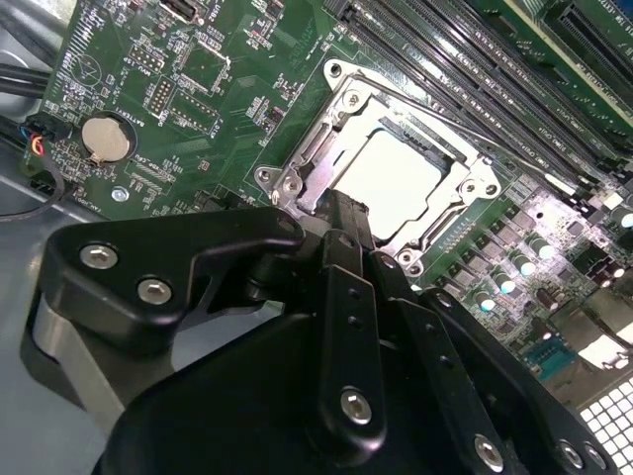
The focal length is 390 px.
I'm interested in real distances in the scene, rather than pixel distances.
Question: Give me the direct distance from the spot at pixel 332,60 to the spot at pixel 25,233.
Answer: 148 mm

Question: Give me the direct distance from the spot at pixel 361,269 to the spot at pixel 341,403.
Answer: 53 mm

Question: Give me the direct distance from the spot at pixel 325,93 to the spot at pixel 17,420.
Answer: 240 mm

Question: The spot at pixel 17,420 vs the spot at pixel 341,403, which is nearer the lens?
Answer: the spot at pixel 341,403

